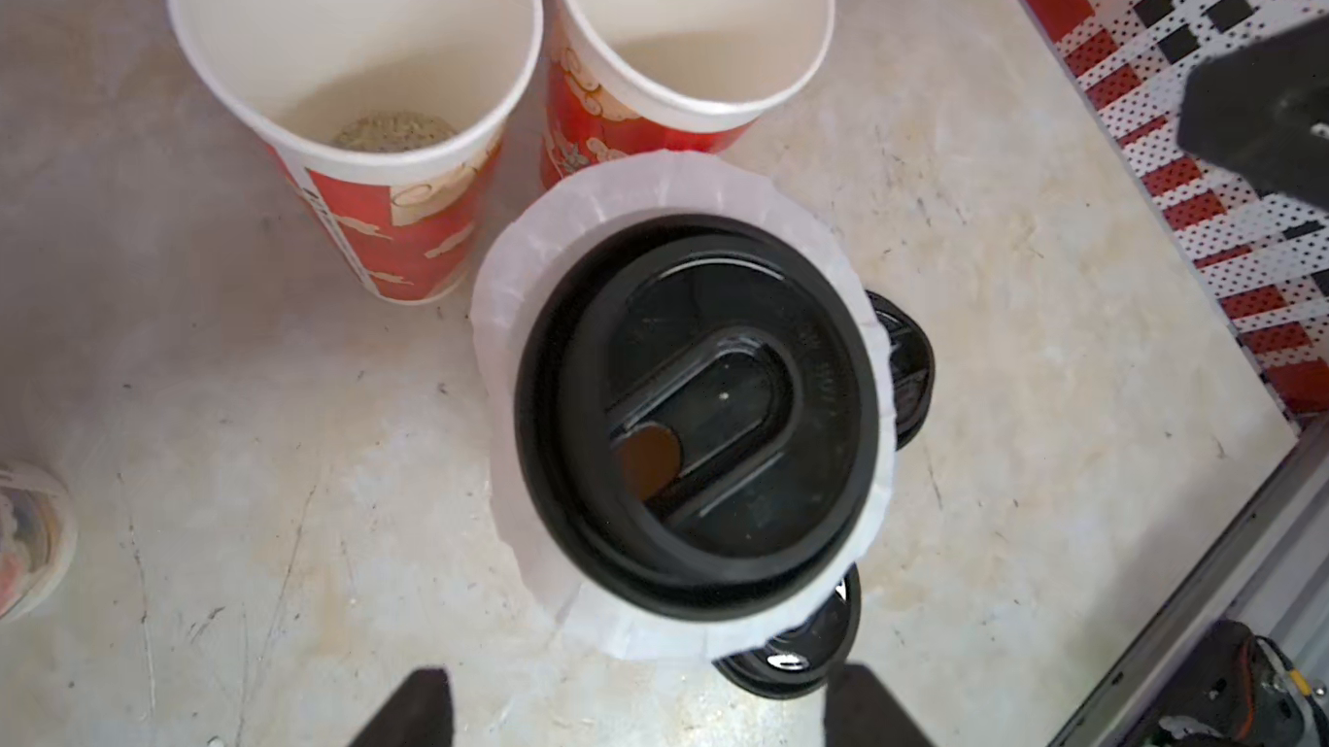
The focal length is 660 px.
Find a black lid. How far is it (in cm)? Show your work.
Pixel: (694, 383)
Endpoints: (595, 579), (800, 257)
Size in pixels = sqrt((800 - 595)^2 + (579 - 257)^2) = 382 px
Real size ≈ 8.5 cm
Depth = focal length * real size / size in pixels = 660 * 8.5 / 382 = 14.7 cm
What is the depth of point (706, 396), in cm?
14.7
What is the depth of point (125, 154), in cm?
29.8
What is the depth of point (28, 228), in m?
0.282
